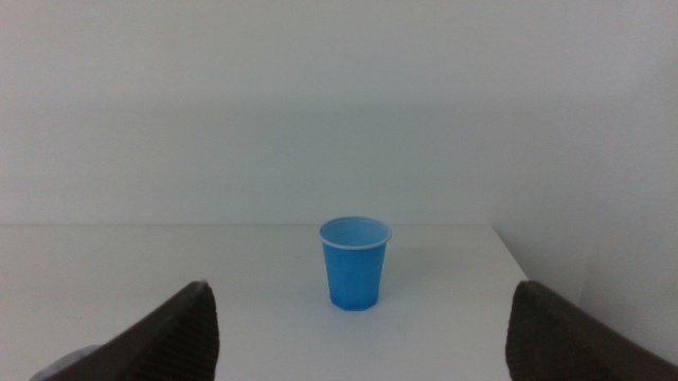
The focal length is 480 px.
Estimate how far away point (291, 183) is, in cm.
65.3
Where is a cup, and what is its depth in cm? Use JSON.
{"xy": [353, 261], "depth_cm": 45.0}
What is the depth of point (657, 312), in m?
0.555
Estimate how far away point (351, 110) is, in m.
0.620
